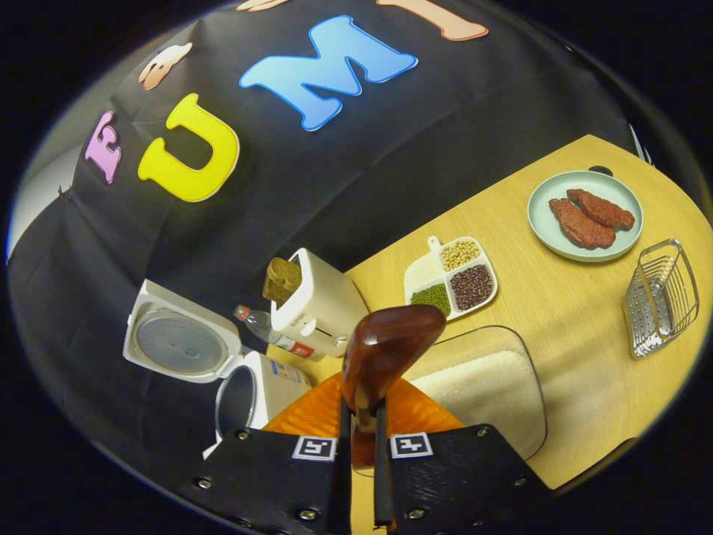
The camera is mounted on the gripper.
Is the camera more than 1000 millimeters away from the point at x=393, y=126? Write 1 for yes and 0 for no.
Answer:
0
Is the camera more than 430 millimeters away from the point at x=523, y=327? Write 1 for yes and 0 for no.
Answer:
0
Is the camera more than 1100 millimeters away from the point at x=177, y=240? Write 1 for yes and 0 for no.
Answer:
0
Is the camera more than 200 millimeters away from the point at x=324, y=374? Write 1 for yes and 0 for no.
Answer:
1
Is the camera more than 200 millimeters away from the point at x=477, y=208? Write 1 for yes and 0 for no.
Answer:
1
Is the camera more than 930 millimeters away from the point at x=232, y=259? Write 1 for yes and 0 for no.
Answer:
0
